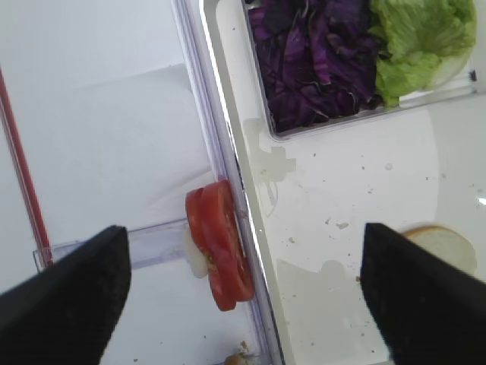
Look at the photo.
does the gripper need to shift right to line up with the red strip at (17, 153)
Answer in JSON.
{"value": false}

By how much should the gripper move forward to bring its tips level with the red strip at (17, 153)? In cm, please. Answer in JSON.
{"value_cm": 20.1}

